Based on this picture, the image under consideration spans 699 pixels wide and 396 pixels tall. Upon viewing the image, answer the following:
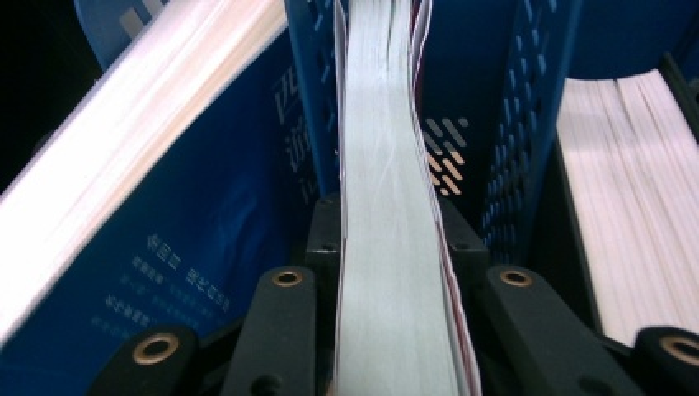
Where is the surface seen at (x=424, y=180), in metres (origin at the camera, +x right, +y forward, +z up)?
(0.019, 0.088, 0.004)

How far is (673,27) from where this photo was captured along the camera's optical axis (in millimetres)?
170

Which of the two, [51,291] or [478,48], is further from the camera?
[478,48]

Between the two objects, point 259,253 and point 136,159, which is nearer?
point 136,159

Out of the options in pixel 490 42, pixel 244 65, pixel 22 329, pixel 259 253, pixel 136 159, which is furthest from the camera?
pixel 490 42

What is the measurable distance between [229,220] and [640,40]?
0.704 feet

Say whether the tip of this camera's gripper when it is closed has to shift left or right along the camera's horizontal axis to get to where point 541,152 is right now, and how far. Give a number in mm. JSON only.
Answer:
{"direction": "right", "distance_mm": 57}

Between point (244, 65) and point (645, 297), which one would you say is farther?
point (244, 65)

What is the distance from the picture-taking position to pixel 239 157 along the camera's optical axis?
138 millimetres

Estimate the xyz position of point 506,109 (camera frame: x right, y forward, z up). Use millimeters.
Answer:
(85, 191, 47)

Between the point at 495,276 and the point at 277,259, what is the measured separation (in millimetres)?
135

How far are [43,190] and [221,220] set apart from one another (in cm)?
5.4

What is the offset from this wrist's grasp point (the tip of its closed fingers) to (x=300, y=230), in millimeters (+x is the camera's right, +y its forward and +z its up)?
(-37, 100, -13)

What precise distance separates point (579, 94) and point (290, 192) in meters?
0.14

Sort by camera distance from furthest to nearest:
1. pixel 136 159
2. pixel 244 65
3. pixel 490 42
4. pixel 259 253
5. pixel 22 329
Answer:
pixel 490 42
pixel 259 253
pixel 244 65
pixel 136 159
pixel 22 329

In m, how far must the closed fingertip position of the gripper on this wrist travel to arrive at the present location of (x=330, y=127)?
0.05

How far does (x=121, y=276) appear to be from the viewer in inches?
3.83

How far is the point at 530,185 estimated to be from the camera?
0.446 feet

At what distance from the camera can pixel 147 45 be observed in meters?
0.14

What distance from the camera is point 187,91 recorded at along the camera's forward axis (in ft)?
0.39

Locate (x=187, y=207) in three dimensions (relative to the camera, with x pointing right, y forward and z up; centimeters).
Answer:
(-5.3, 11.7, -0.3)

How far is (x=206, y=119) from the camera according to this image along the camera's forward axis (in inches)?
4.50

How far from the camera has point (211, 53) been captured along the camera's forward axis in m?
0.13

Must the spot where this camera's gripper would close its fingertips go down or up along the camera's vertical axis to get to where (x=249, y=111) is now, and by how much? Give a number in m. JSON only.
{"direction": "up", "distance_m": 0.039}

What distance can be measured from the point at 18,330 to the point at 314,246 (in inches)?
2.55

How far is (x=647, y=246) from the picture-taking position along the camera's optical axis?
3.72 inches

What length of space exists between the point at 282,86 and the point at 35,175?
8.9 cm
